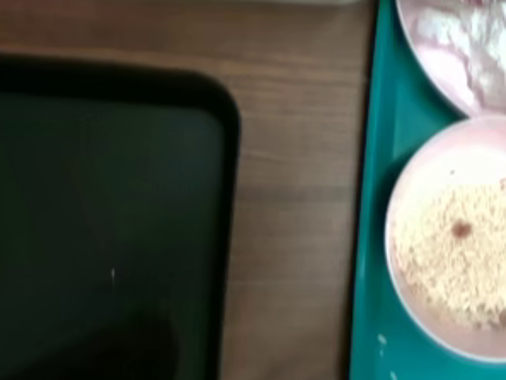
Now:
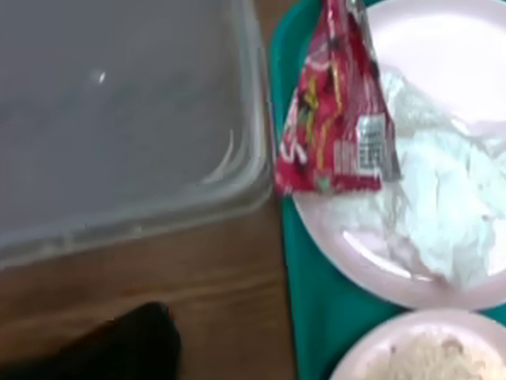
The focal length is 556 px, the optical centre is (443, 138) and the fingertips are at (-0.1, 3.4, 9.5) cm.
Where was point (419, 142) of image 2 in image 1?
out of view
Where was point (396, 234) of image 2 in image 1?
[484, 57]
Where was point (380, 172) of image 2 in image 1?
out of view
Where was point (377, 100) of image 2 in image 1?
out of view
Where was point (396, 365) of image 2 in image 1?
[454, 184]
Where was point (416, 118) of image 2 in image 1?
out of view
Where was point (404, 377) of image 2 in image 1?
[461, 196]
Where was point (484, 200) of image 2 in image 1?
out of view
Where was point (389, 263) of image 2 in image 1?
[468, 86]
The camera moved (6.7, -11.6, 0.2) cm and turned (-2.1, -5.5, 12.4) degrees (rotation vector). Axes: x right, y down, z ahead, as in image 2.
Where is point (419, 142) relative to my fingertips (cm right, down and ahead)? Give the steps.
In image 1: out of view, so can't triangulate
Estimated depth ≈ 32.6 cm
Right of the camera = (x − centre x) × depth ÷ focal length = (419 − 443) × 32.6 ÷ 556 = -1.4 cm
Down from the camera = (y − centre y) × depth ÷ focal length = (142 − 138) × 32.6 ÷ 556 = 0.2 cm
Offset = (right, down, depth) − fingertips = (-1.4, 0.2, 32.6) − (-0.1, 3.4, 9.5) = (-1.3, -3.2, 23.1) cm
Between the fingers? no
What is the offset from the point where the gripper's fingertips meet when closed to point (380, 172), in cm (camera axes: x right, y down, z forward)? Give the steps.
In image 1: out of view, so can't triangulate
Estimated depth ≈ 30.0 cm
Right of the camera = (x − centre x) × depth ÷ focal length = (380 − 443) × 30.0 ÷ 556 = -3.4 cm
Down from the camera = (y − centre y) × depth ÷ focal length = (172 − 138) × 30.0 ÷ 556 = 1.8 cm
Offset = (right, down, depth) − fingertips = (-3.4, 1.8, 30.0) − (-0.1, 3.4, 9.5) = (-3.3, -1.6, 20.5) cm
Between the fingers? no
